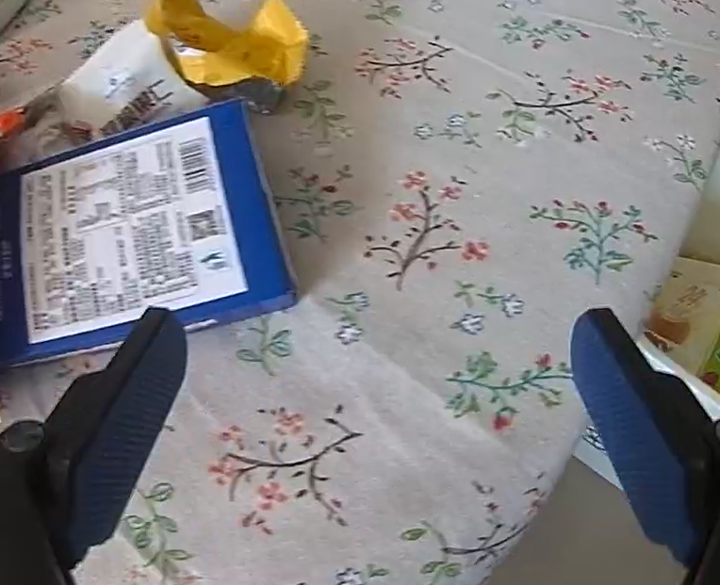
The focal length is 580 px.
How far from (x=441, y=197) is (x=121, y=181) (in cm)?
13.9

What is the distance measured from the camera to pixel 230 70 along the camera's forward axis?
250 mm

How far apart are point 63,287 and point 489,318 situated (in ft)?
0.556

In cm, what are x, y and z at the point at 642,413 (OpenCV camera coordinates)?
(4.3, 2.1, 8.2)

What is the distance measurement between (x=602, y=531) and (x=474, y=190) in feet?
1.245

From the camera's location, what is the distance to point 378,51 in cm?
30.2

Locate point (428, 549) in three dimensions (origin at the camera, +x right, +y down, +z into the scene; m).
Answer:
(0.023, 0.091, 0.188)

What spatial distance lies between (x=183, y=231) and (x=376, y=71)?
14.6cm

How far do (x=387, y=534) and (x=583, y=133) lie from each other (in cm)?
20.8

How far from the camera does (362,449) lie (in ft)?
0.678

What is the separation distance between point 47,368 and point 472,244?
0.191m

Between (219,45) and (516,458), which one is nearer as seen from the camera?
(516,458)

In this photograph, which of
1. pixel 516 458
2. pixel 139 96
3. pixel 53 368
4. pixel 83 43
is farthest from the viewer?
pixel 83 43

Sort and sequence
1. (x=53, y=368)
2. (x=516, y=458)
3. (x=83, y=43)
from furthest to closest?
1. (x=83, y=43)
2. (x=53, y=368)
3. (x=516, y=458)

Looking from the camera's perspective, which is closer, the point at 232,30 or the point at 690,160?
the point at 690,160

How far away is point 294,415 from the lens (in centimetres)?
21.4

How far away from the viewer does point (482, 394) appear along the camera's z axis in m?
0.213

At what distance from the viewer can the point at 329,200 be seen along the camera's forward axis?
0.844ft

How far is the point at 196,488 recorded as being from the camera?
20.2cm

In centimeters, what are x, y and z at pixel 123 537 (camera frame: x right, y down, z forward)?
(-8.7, 9.7, 19.3)

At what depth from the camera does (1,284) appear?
0.210 m

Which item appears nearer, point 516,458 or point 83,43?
point 516,458

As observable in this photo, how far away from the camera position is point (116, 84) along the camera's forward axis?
0.243 meters
